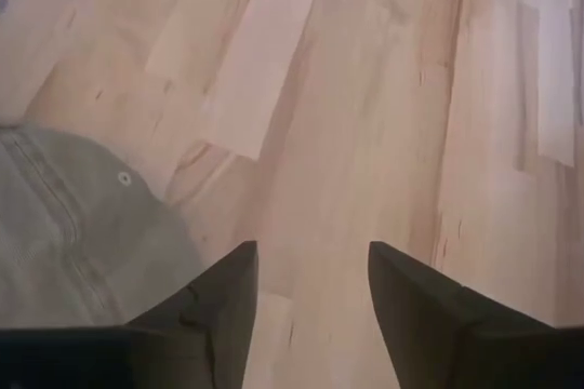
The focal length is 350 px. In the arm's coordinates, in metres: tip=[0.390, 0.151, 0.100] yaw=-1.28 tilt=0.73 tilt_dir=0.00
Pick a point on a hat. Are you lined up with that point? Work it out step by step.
Hat: at (68, 253)
Spot straight below the gripper: (258, 285)
Gap right in the image ≈ -0.089 m
Gap up in the image ≈ 0.006 m
Image right, in the arm's axes = (cos(yaw), sin(yaw)) = (cos(-1.28), sin(-1.28)) = (0.287, -0.958)
Image up, in the arm's axes = (-sin(yaw), cos(yaw)) = (0.958, 0.287)
Move = gap right × image right + gap up × image up = -0.089 × (0.287, -0.958) + 0.006 × (0.958, 0.287) = (-0.020, 0.087) m
New position = tip + move = (0.390, 0.151) + (-0.020, 0.087) = (0.370, 0.238) m
Distance to move = √((-0.020)² + 0.087²) = 0.089 m
Lined up (within 0.02 m)? 0.089 ≥ 0.02, so no
